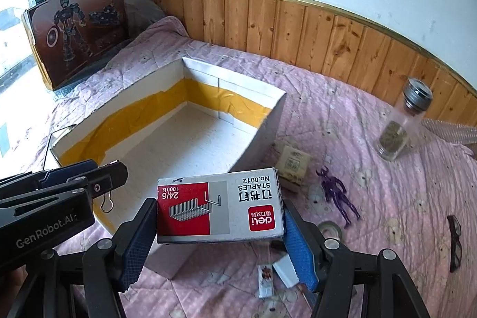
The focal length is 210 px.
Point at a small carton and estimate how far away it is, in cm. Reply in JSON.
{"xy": [232, 205], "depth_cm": 10.7}
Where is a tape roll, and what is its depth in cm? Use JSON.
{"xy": [328, 229], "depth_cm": 27.7}
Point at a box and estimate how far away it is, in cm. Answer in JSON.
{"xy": [192, 118], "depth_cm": 44.7}
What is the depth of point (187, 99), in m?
0.467
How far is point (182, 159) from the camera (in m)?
0.376
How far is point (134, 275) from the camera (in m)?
0.072
